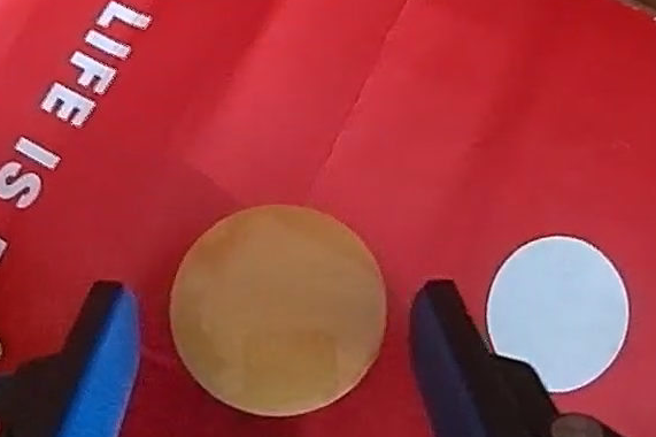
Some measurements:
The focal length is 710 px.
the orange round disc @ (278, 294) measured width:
3.7 cm
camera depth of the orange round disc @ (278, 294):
11.8 cm
